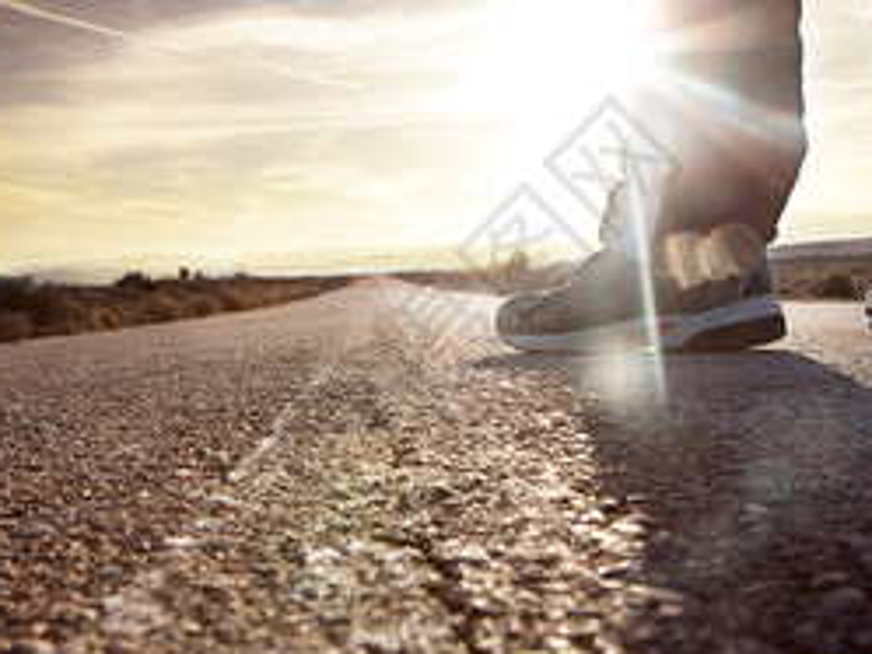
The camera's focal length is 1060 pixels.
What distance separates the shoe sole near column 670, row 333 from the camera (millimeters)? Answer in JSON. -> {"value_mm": 1013}
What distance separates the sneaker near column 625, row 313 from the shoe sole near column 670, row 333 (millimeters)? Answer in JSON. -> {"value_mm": 49}
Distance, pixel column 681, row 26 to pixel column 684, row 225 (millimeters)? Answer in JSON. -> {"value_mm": 190}
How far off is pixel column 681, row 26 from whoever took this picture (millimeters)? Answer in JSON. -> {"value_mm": 1008}
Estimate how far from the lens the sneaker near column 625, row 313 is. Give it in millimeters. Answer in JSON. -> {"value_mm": 1030}
